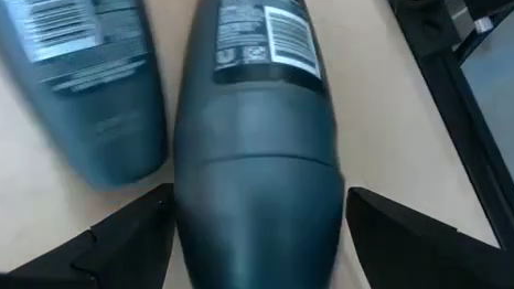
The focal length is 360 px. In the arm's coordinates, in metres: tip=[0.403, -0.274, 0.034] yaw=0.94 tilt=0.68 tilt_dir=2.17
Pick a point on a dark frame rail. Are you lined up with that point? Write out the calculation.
Dark frame rail: pixel (471, 125)
Where the gripper would land if lowered vertically: (263, 200)
Offset right in the image: about 0.092 m
Offset up in the image: about 0.032 m
Image right, in the arm's axes = (cos(yaw), sin(yaw)) = (cos(0.94), sin(0.94)) = (0.590, 0.808)
Image up, in the arm's axes = (-sin(yaw), cos(yaw)) = (-0.808, 0.590)
Move = offset right * image right + offset up * image up = 0.092 * (0.590, 0.808) + 0.032 * (-0.808, 0.590) = (0.028, 0.093) m
Target = tip + move = (0.403, -0.274) + (0.028, 0.093) = (0.431, -0.181) m
Distance to move = sqrt(0.028^2 + 0.093^2) = 0.097 m
Lined up (within 0.02 m)? 0.097 >= 0.02, so no
